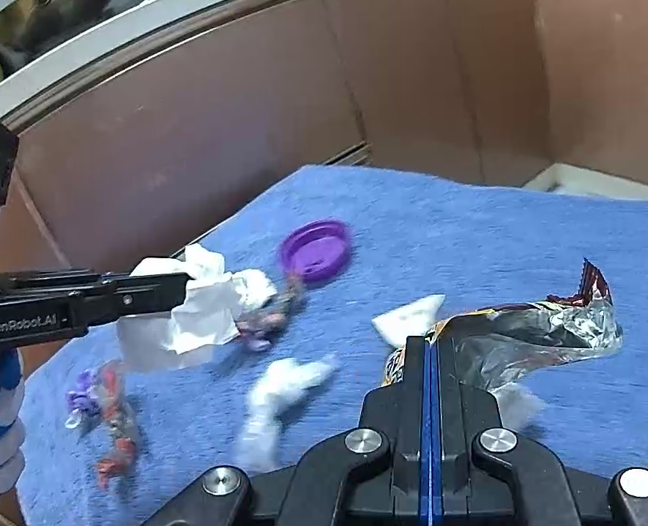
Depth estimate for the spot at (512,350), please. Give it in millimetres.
132

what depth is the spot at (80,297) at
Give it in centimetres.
17.6

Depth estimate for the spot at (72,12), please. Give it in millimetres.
672

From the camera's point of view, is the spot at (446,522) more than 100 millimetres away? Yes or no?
No.

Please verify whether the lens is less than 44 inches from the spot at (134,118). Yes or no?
Yes.

